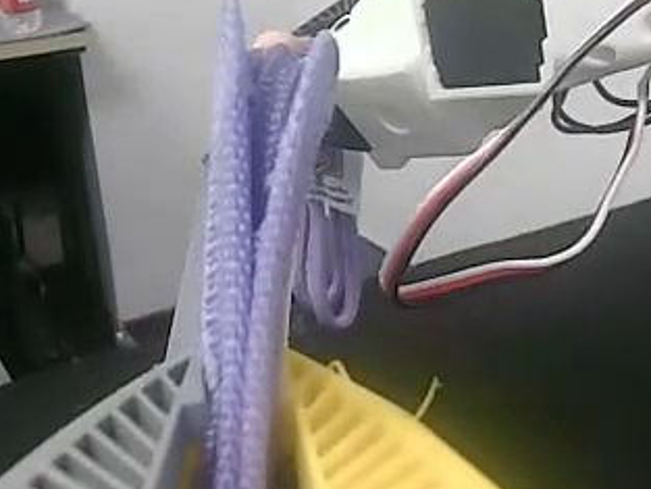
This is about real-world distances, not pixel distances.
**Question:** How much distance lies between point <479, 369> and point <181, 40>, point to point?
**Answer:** 131.7 cm

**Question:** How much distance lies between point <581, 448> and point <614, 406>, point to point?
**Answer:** 3.9 cm

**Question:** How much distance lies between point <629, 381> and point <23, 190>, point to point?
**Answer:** 135.3 cm

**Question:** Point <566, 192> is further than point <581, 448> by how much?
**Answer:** 62.5 cm

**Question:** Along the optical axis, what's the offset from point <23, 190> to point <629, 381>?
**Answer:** -116.3 cm

